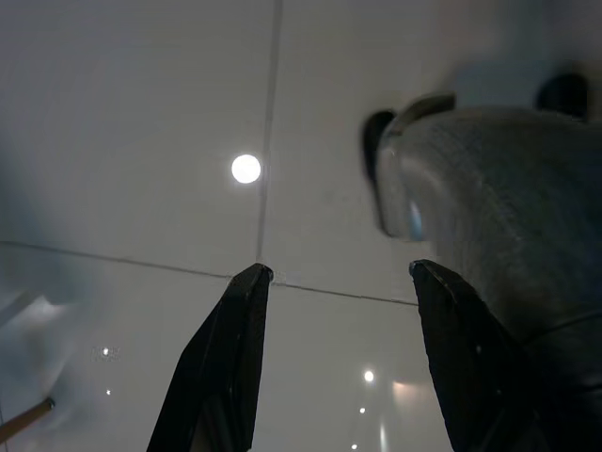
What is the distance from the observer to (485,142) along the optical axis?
0.463ft

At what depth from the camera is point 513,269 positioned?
0.101 metres

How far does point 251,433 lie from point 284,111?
56.2cm

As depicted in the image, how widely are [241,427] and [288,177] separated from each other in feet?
1.876

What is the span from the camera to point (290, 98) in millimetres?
594

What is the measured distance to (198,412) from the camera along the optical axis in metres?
0.064

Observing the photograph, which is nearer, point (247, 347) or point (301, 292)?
point (247, 347)

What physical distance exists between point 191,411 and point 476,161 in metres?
0.121

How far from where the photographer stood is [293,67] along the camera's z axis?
1.898 ft

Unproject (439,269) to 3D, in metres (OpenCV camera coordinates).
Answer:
(0.034, 0.011, 0.097)

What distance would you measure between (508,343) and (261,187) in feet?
1.943

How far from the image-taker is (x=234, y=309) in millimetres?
83

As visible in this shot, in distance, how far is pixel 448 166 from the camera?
0.152 m

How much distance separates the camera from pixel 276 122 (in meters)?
0.610

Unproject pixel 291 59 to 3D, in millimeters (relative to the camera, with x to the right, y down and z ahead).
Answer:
(-21, -248, 576)

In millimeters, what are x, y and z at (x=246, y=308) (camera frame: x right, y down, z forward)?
(-13, 18, 84)

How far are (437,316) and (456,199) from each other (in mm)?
62

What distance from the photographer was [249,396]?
3.26 inches

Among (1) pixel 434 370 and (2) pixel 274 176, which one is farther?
(2) pixel 274 176

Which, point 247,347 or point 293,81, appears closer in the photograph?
point 247,347

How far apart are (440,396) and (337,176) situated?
0.547m
